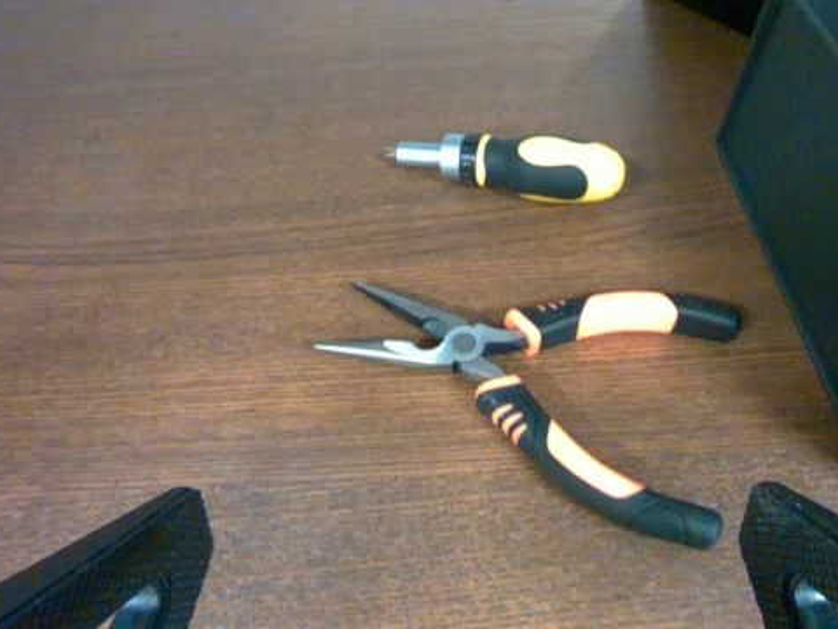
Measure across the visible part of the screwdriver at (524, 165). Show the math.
Real span ≈ 12.1 cm
Endpoints: (386, 148), (624, 178)
Span in the image = √((624 - 386)² + (178 - 148)²) = 240 px
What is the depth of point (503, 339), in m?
0.22
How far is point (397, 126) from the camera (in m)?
0.31
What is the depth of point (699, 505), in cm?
18.1
